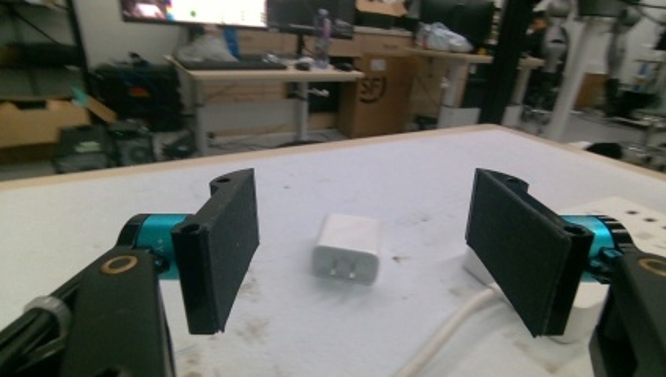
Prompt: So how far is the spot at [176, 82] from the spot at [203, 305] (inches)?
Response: Just about 107.3 inches.

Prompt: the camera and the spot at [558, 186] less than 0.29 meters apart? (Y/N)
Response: N

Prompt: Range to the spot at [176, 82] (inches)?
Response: About 96.1 inches from the camera.

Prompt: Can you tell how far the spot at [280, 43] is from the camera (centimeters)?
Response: The spot at [280, 43] sits about 246.8 centimeters away.

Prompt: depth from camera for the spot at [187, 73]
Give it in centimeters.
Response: The camera is 129.7 centimeters from the spot at [187, 73].

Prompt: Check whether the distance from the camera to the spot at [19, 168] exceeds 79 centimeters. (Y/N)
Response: Y

